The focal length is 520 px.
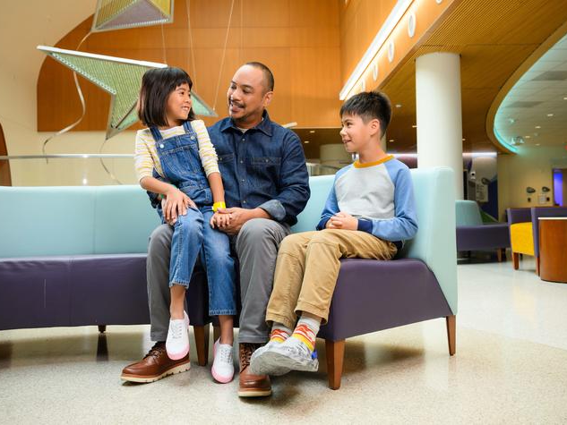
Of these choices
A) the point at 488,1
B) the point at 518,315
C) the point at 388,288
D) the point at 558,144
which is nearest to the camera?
the point at 388,288

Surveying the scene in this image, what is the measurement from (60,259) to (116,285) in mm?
254

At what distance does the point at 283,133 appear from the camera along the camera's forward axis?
218cm

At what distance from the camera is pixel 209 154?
80.8 inches

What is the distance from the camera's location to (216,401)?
5.18 ft

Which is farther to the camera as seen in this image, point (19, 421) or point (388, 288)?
point (388, 288)

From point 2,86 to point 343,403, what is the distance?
11350mm

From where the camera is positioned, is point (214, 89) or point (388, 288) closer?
point (388, 288)

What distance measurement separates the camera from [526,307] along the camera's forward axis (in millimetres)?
3254

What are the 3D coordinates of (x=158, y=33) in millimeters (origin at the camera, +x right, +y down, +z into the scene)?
(-2953, -4247, 12266)

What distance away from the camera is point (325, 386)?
1726 mm

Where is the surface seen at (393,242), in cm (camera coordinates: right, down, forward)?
(43, 12, 202)

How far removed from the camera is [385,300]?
1818mm

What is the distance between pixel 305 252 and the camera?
1738 mm

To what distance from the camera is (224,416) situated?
1449 millimetres

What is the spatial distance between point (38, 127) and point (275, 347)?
41.2 feet

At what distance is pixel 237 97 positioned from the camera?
211 cm

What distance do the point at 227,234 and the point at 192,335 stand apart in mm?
894

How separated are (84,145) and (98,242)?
10582 mm

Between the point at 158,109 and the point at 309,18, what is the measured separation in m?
11.4

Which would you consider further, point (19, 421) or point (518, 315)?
point (518, 315)

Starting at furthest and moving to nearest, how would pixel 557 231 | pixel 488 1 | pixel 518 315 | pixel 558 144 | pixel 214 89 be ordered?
pixel 558 144 > pixel 214 89 > pixel 488 1 > pixel 557 231 > pixel 518 315

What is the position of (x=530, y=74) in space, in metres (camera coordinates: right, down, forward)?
(4.63, -2.59, 9.72)
